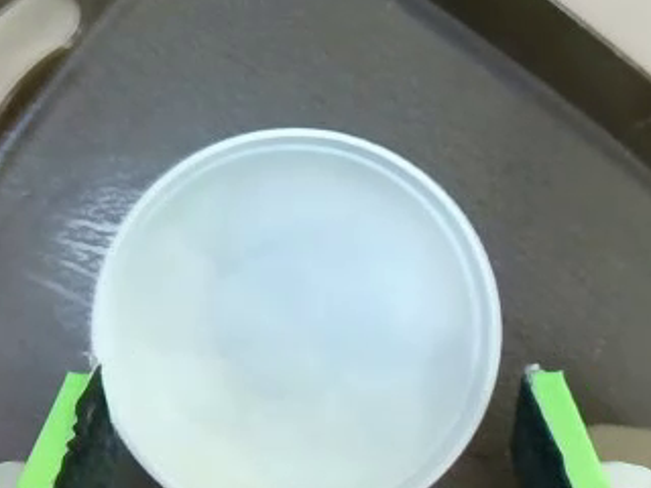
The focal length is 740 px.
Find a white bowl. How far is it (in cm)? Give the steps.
Pixel: (300, 310)
Endpoints: (94, 332), (499, 332)
Apparent size = 499 - 94 = 405 px
True size: about 11.4 cm
Depth = focal length * true size / apparent size = 740 * 11.4 / 405 = 20.8 cm
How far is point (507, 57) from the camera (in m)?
0.275
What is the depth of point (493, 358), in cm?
20.2
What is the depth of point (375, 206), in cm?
22.1
